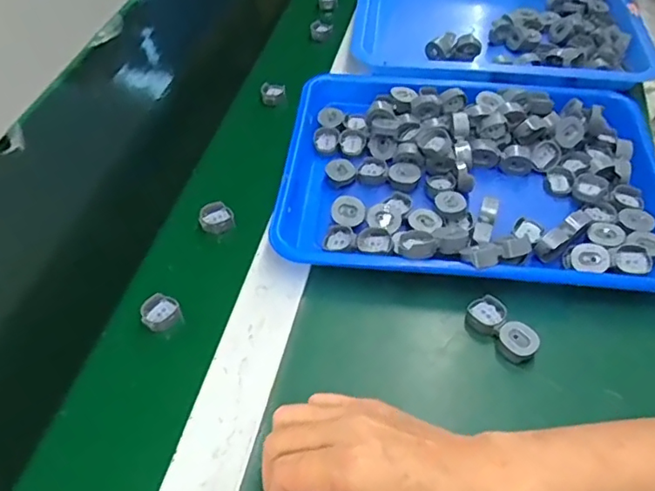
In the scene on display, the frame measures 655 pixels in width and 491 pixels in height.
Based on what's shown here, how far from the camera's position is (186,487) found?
0.358m

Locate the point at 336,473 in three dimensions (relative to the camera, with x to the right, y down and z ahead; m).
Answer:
(0.005, 0.116, 0.289)

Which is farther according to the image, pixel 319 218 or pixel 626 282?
pixel 319 218

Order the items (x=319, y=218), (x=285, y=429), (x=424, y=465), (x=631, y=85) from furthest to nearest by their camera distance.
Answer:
(x=631, y=85) > (x=319, y=218) > (x=285, y=429) > (x=424, y=465)

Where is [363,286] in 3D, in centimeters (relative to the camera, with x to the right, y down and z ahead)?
(2.9, 3.3, 44.7)

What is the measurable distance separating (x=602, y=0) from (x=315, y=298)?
544 millimetres

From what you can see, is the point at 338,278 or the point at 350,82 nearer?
the point at 338,278

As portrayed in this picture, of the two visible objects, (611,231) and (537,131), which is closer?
(611,231)

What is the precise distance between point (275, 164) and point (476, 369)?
27.6cm

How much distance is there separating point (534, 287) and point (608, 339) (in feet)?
0.209

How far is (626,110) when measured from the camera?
1.787ft

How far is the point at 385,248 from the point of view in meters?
0.451

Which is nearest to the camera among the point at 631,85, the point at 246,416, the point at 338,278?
the point at 246,416

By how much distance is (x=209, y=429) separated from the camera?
0.383 metres

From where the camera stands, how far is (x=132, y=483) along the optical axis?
40.3 centimetres

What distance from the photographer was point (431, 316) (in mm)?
436

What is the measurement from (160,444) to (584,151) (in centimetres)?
44.7

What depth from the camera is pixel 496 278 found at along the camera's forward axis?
0.427m

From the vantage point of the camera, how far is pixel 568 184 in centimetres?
50.1

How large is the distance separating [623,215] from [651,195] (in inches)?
1.33

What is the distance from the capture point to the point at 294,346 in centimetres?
41.9

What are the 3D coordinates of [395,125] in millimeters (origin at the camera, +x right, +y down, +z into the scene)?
(63, -111, 526)

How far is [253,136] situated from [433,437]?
1.263 ft
